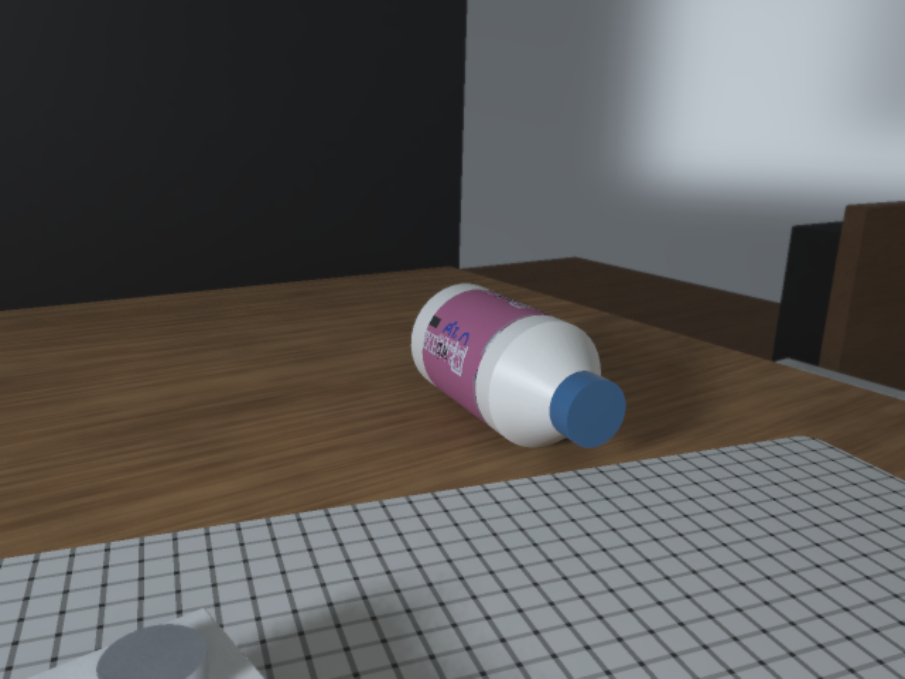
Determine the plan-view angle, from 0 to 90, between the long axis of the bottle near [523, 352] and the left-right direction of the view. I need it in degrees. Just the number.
64

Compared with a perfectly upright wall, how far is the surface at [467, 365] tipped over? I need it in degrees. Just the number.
12

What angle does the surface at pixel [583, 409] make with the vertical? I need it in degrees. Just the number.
0

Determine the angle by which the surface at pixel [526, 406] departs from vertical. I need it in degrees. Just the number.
5

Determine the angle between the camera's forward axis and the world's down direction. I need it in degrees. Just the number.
74

